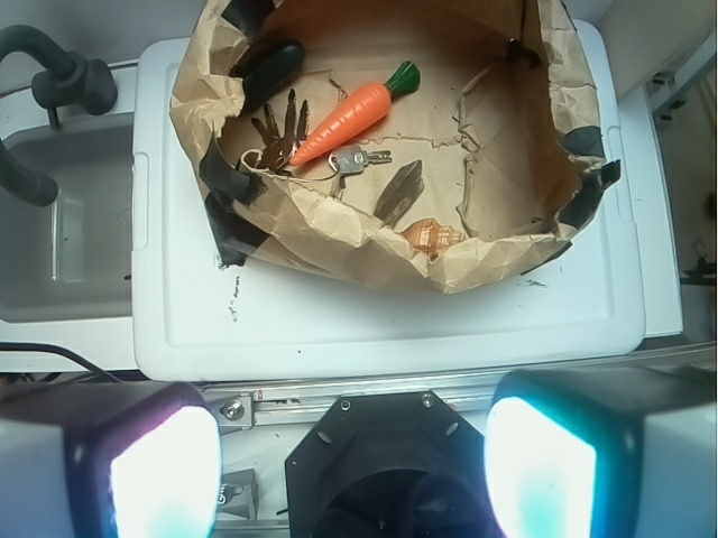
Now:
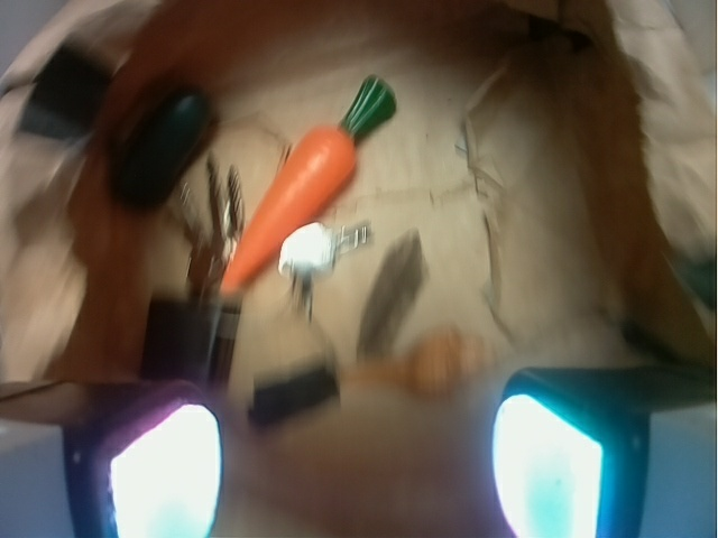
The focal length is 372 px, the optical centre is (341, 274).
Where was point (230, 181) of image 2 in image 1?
[303, 107]
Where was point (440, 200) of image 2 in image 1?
[437, 147]
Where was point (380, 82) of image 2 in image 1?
[413, 65]
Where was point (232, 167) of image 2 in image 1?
[305, 100]
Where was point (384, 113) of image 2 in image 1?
[410, 87]
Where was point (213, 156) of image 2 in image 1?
[294, 91]
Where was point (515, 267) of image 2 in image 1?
[480, 194]
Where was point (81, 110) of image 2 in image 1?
[256, 20]
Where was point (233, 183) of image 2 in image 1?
[305, 109]
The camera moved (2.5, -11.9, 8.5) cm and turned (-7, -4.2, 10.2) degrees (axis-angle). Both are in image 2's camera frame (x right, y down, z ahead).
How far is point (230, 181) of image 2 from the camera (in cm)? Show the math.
In image 1: (303, 107)
Lens distortion: small
Without the rotation = (303, 107) rotated by (7, 4.2, -10.2) degrees = (294, 59)
Disparity in y = 59 - 181 = -122 px
Pixels from centre = 59 - 274 = -215 px
Depth = (focal length * move down - pixels from centre * move ahead) / disparity = (372 * (-11.9) - (-215) * 8.5) / (-122) = (-4426.8 - (-1827.5)) / (-122) = -2599.3 / (-122) = 21.3 cm
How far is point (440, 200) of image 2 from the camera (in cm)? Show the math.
In image 1: (437, 147)
Lens distortion: small
Without the rotation = (437, 147) rotated by (7, 4.2, -10.2) degrees = (442, 72)
Disparity in y = 72 - 200 = -128 px
Pixels from centre = 72 - 274 = -202 px
Depth = (focal length * move down - pixels from centre * move ahead) / disparity = (372 * (-11.9) - (-202) * 8.5) / (-128) = (-4426.8 - (-1717)) / (-128) = -2709.8 / (-128) = 21.2 cm
